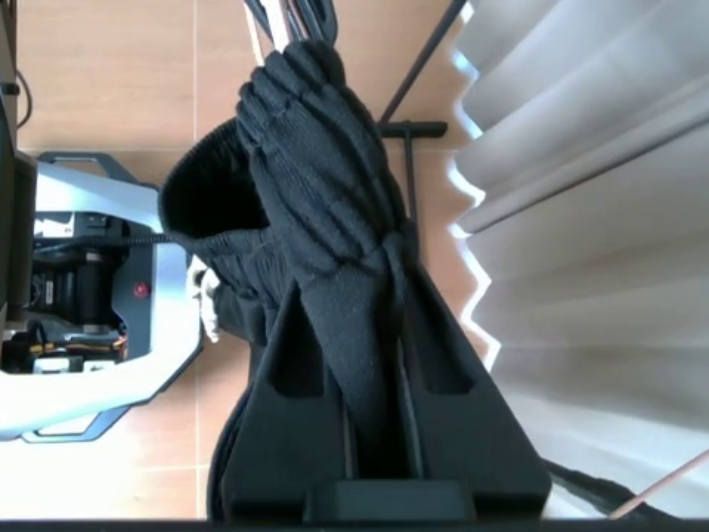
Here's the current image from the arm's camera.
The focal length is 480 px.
Comparing the spot at pixel [593, 235] with the spot at pixel [93, 43], the nearer to the camera is the spot at pixel [593, 235].
Looking through the camera, the spot at pixel [624, 421] is about 33.7 inches away.
Checking the spot at pixel [164, 404] against the spot at pixel [403, 24], the farther from the camera turns out to be the spot at pixel [403, 24].
The estimated distance from the spot at pixel [644, 46] to the spot at pixel [403, 24] is 33.8 inches.
